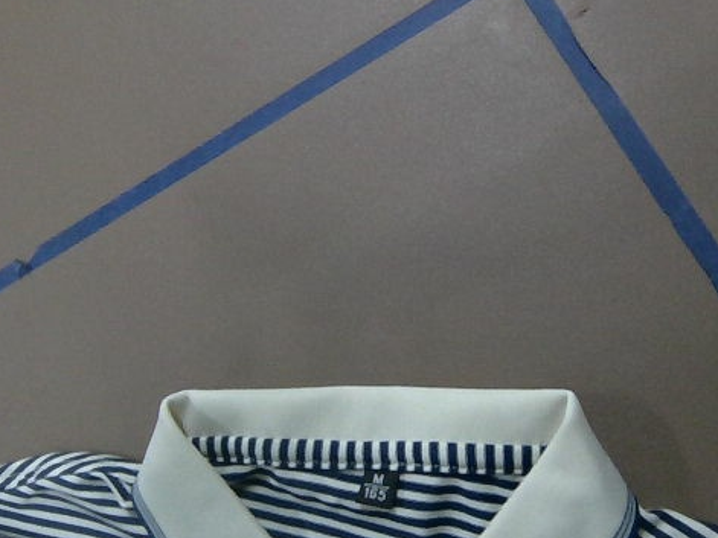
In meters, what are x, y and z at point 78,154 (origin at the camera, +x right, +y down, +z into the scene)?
(-0.136, -0.056, 0.353)

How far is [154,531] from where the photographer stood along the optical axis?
11.30 inches

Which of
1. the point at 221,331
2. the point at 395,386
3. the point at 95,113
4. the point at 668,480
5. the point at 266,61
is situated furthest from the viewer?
the point at 95,113

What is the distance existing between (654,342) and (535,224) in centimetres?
6.3

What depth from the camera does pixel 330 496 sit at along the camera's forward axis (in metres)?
0.27

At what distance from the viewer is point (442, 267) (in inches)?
11.19

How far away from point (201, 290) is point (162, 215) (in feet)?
0.14

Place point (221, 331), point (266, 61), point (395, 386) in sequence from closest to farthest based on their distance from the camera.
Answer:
point (395, 386) → point (221, 331) → point (266, 61)

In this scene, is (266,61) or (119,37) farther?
(119,37)

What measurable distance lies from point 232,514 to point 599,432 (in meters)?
0.15

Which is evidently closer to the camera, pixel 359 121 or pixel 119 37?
pixel 359 121

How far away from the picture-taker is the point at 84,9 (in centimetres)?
37.2

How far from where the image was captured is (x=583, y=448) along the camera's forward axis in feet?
0.78

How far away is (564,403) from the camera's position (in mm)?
247

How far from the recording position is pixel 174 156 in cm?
33.5

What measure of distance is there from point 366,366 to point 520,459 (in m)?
0.07

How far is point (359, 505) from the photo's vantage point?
270 millimetres

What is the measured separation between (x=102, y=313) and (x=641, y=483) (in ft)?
0.78

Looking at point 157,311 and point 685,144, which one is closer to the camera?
point 685,144

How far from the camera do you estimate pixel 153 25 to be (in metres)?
0.36

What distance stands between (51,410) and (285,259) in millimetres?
128

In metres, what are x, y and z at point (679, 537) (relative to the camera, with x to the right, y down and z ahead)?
(0.108, 0.091, 0.232)

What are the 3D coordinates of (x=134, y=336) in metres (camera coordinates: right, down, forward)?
(-0.100, 0.030, 0.321)
